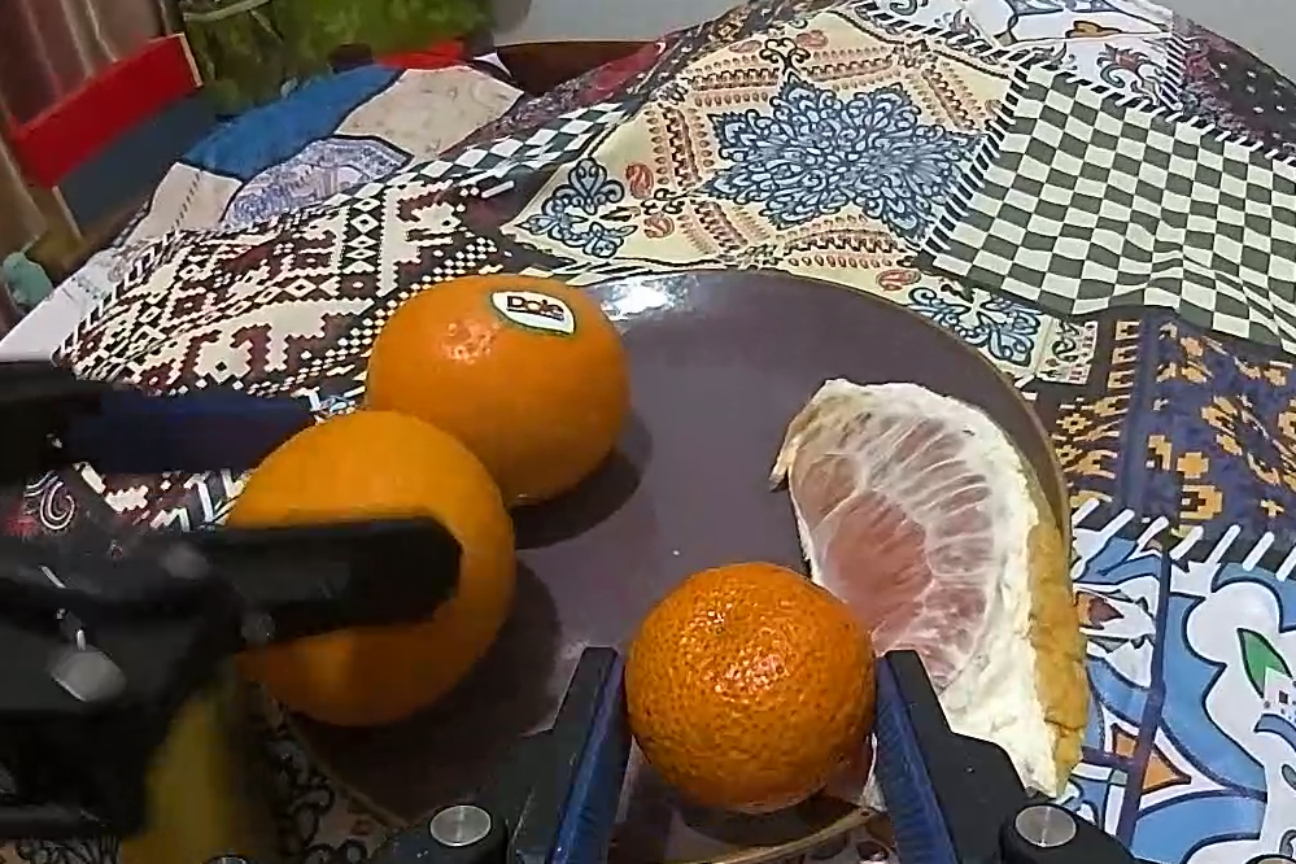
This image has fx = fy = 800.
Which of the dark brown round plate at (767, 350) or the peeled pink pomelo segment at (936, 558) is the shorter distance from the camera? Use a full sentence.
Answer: Between the dark brown round plate at (767, 350) and the peeled pink pomelo segment at (936, 558), the one closer to the camera is the peeled pink pomelo segment.
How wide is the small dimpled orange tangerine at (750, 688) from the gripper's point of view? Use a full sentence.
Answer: For the small dimpled orange tangerine at (750, 688), the width is 1.4 inches.
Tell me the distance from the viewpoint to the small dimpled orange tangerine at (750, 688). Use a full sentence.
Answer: In this image, the depth of the small dimpled orange tangerine at (750, 688) is roughly 4.1 inches.
